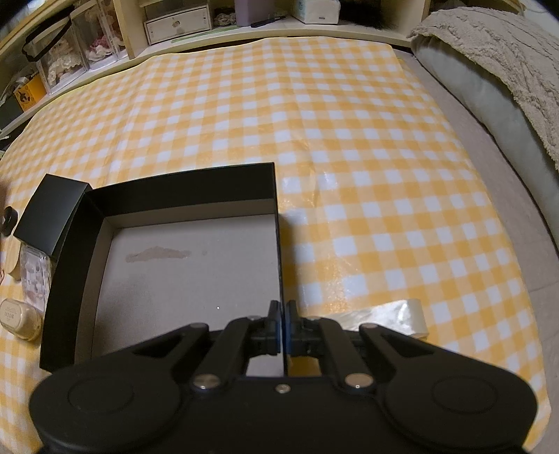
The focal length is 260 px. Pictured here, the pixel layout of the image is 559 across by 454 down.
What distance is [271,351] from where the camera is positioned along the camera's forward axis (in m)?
0.094

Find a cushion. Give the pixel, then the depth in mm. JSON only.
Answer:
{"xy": [474, 83], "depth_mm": 297}

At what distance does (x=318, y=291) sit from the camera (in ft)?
0.718

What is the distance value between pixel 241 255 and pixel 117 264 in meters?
0.134

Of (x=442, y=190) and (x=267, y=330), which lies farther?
(x=442, y=190)

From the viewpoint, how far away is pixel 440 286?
21.6 cm

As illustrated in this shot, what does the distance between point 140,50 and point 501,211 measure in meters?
0.771

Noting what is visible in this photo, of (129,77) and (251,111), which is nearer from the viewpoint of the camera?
(251,111)

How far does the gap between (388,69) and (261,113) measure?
0.271 meters

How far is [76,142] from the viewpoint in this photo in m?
0.321

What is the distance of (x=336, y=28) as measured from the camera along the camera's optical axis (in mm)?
437

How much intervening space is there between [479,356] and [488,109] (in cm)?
38.2

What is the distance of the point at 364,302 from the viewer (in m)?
0.213

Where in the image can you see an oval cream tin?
(19,319)

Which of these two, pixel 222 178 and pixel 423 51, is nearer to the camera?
pixel 222 178

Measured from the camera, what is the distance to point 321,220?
0.251 meters

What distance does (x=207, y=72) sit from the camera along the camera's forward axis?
14.98 inches

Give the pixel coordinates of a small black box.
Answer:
(52, 212)

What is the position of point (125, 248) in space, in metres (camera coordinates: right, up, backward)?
(-0.168, -0.002, -0.242)

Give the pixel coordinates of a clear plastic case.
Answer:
(33, 276)

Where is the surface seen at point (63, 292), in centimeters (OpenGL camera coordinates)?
(-18.7, -4.0, -16.0)
